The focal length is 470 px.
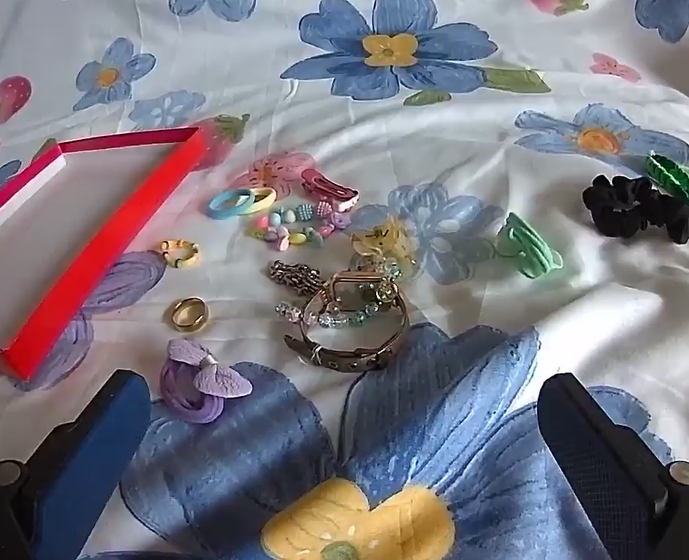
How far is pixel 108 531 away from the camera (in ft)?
0.53

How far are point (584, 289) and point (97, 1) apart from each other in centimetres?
74.7

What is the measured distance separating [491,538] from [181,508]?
121 millimetres

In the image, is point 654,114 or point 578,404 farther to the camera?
point 654,114

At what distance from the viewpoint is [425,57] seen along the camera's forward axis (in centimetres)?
55.3

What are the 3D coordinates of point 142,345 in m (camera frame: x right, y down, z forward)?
(-0.119, 0.041, 0.255)

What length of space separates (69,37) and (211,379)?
690 mm

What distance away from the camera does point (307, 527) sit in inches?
5.79

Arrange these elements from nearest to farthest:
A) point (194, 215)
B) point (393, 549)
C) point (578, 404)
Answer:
1. point (578, 404)
2. point (393, 549)
3. point (194, 215)

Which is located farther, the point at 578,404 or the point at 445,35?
the point at 445,35

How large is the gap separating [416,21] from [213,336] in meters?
0.55

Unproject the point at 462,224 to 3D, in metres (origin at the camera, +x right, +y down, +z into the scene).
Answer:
(0.081, -0.037, 0.309)

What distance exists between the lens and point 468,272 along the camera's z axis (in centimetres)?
27.1

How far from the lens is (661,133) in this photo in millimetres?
356

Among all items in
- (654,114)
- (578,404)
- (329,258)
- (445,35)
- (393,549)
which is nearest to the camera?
(578,404)

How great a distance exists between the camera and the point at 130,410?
96 mm

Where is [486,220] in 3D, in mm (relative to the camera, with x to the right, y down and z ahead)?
(97, -40, 306)

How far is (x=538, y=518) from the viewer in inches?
5.91

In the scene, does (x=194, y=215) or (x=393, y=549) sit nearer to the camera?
(x=393, y=549)

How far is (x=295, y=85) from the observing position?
21.18 inches

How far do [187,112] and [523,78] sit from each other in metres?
0.41

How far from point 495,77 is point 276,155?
0.29m

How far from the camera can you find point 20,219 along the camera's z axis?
0.39m
